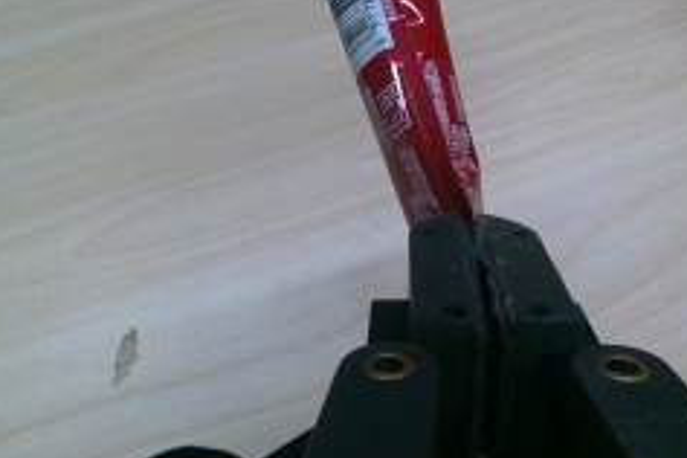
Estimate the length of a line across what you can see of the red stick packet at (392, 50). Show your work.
Real size ≈ 1.9 cm
Edge pixels: (348, 61), (444, 39)
Apparent size = sqrt((444 - 348)^2 + (61 - 39)^2) = 98 px
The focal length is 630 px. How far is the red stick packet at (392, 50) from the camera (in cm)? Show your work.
Distance = focal length * real size / apparent size = 630 * 1.9 / 98 = 12.2 cm
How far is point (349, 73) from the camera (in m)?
0.236
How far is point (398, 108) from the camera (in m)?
0.117
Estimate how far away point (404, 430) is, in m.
0.063
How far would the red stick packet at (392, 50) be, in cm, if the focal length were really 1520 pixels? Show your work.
Distance = focal length * real size / apparent size = 1520 * 1.9 / 98 = 29.5 cm
